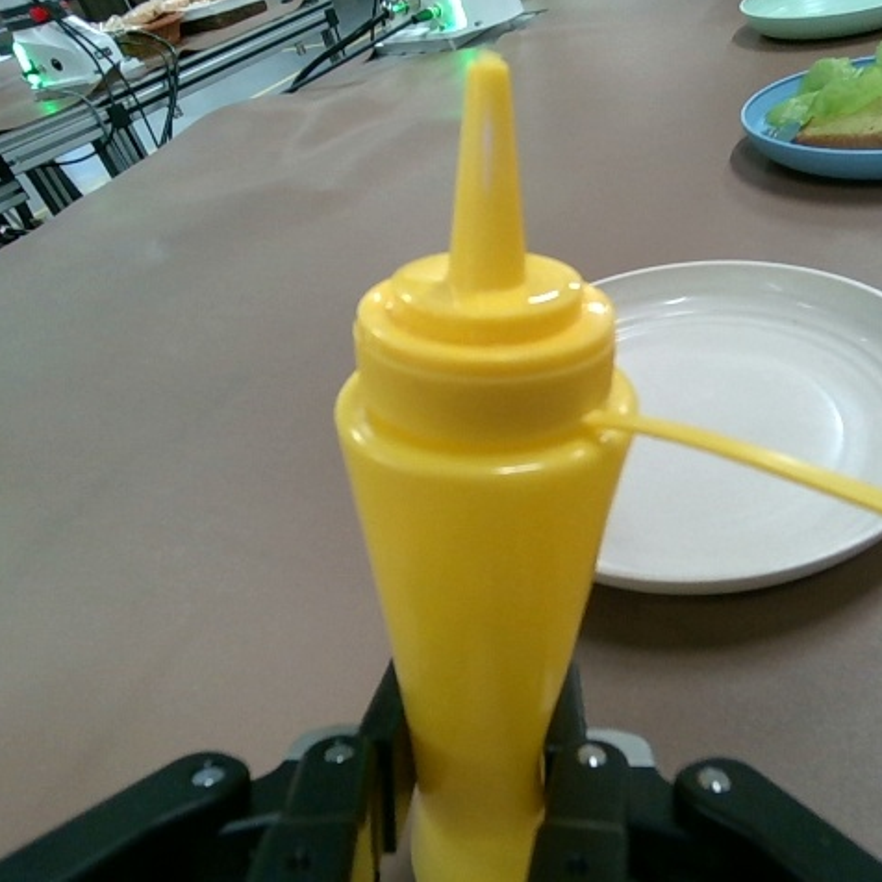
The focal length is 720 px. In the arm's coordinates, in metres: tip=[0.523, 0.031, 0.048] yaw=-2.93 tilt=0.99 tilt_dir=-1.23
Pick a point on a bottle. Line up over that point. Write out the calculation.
Bottle: pixel (482, 478)
Where the gripper would land: (538, 803)
Offset right in the image ≈ 0.023 m (measured parallel to the ground, though from here the point appears left of the landing spot)
Offset up in the image ≈ -0.022 m (measured parallel to the ground, though from here the point appears above the landing spot)
Image right, in the arm's axes = (cos(yaw), sin(yaw)) = (cos(-2.93), sin(-2.93)) = (-0.978, -0.210)
Image up, in the arm's axes = (-sin(yaw), cos(yaw)) = (0.210, -0.978)
Move = offset right × image right + offset up × image up = 0.023 × (-0.978, -0.210) + (-0.022) × (0.210, -0.978) = (-0.027, 0.017) m
Goal = tip + move = (0.523, 0.031) + (-0.027, 0.017) = (0.496, 0.048) m
Distance to move = √((-0.027)² + 0.017²) = 0.032 m
Lined up already (within 0.02 m)? 0.032 ≥ 0.02, so no
